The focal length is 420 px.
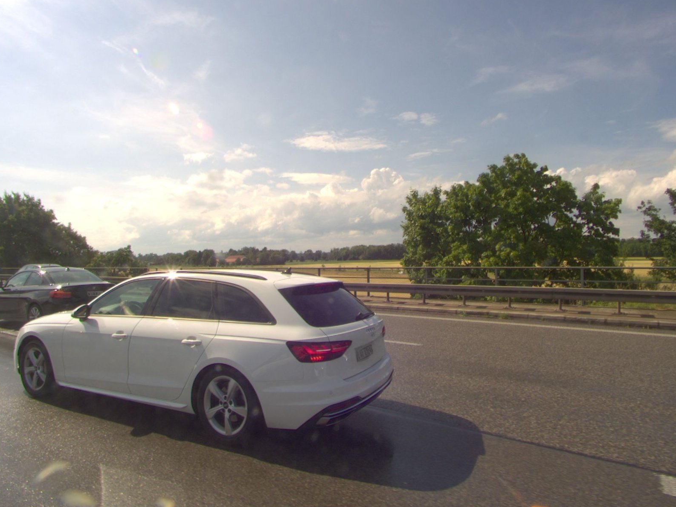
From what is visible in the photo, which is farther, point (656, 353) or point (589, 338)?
point (589, 338)

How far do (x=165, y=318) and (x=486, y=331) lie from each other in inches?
293

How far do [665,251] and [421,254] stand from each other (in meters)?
9.45

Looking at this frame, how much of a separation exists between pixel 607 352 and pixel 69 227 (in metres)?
53.9

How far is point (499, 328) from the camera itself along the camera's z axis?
9582 mm

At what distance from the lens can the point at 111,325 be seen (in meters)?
4.05

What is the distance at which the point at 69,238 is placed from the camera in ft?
151

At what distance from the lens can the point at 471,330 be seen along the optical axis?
9.43 metres

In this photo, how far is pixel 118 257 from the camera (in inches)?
1736

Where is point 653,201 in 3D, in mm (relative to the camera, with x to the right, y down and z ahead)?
(13195, -2065, 18282)

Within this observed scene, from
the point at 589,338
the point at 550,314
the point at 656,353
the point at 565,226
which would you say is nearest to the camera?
the point at 656,353

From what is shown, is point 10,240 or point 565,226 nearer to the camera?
point 565,226

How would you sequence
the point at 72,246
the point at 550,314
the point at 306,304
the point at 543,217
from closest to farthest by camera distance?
the point at 306,304 < the point at 550,314 < the point at 543,217 < the point at 72,246

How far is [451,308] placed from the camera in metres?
13.2

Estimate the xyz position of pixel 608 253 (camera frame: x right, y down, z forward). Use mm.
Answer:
(12226, 36, 19584)

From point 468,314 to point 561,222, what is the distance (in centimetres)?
1325

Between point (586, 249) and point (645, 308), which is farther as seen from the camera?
point (586, 249)

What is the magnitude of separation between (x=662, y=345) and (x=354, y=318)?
7019 millimetres

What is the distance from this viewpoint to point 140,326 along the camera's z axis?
3872 millimetres

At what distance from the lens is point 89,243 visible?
157ft

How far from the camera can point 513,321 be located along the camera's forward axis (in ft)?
36.3

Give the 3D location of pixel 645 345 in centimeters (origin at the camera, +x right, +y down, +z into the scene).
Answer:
(552, 159, 780)

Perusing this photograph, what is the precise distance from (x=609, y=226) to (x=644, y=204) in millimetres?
3361
